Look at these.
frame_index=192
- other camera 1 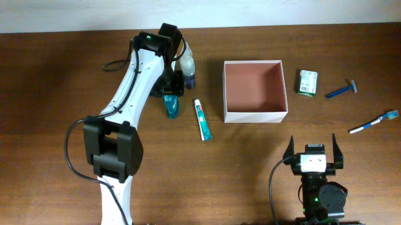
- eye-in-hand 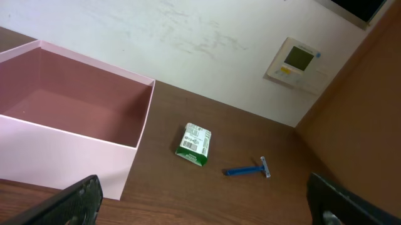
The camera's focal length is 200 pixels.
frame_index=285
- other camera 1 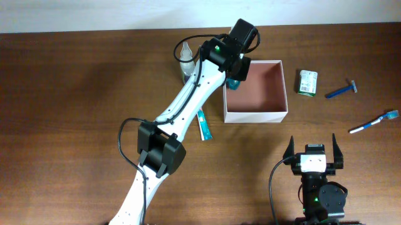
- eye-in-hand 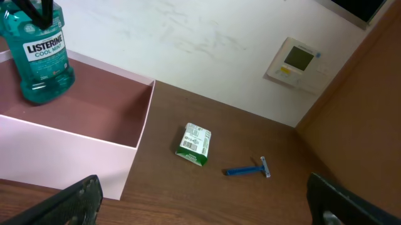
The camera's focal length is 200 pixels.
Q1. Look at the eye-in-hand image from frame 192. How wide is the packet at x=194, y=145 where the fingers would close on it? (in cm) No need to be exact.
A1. Roughly 5 centimeters.

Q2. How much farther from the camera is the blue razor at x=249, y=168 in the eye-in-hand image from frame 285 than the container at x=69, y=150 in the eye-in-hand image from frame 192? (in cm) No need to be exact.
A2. 21 centimeters.

